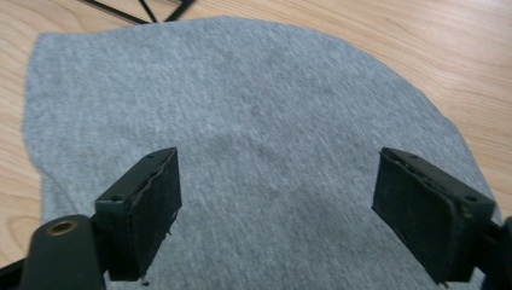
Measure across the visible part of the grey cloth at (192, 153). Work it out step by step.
True size ≈ 24.1 cm
Endpoints: (29, 153), (469, 153)
Size in the image = 469 - 29 = 440 px
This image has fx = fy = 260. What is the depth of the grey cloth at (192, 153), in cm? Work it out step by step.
Depth = focal length · true size / size in the image = 260 · 24.1 / 440 = 14.2 cm
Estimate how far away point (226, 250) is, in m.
0.121
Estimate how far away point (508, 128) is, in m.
0.158
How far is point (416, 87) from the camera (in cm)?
16.3
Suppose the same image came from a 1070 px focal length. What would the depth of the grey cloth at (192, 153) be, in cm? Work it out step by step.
Depth = focal length · true size / size in the image = 1070 · 24.1 / 440 = 58.6 cm
